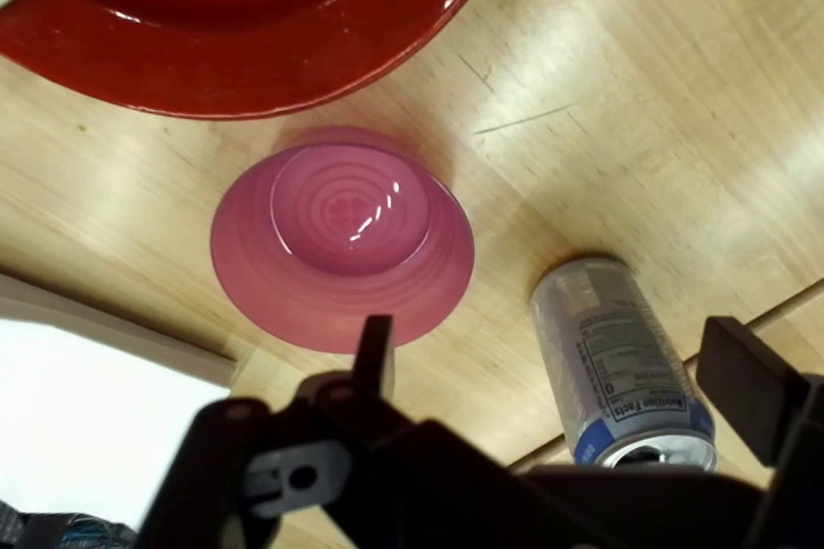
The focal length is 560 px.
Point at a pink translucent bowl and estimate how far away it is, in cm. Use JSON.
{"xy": [345, 229], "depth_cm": 29.8}
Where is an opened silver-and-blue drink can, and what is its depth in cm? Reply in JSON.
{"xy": [619, 359], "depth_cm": 25.6}
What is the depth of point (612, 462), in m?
0.234
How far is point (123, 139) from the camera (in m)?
0.265
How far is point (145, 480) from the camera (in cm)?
34.5
